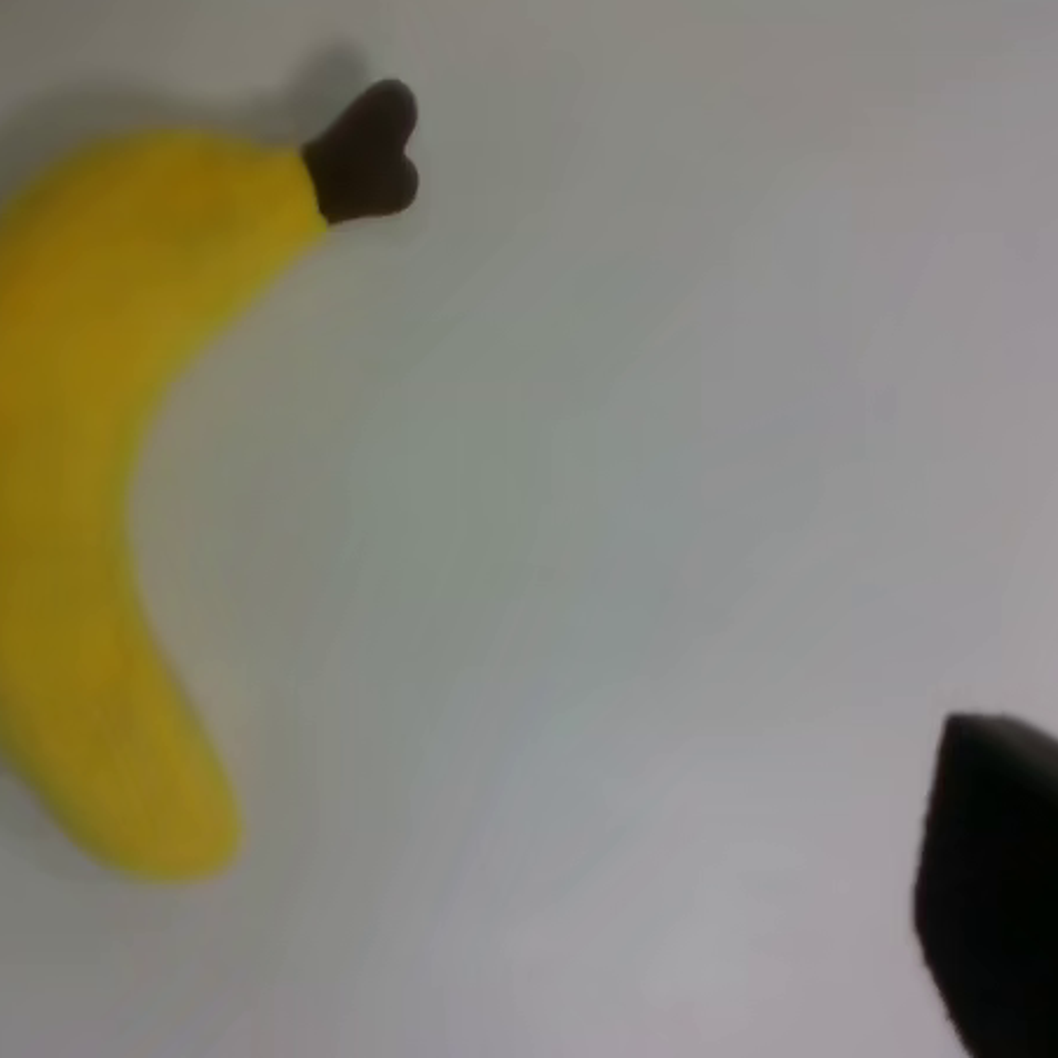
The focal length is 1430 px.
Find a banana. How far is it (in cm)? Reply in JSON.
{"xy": [116, 266], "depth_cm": 29.3}
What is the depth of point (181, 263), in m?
0.30
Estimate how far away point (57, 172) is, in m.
0.31
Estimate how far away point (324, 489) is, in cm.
34.8
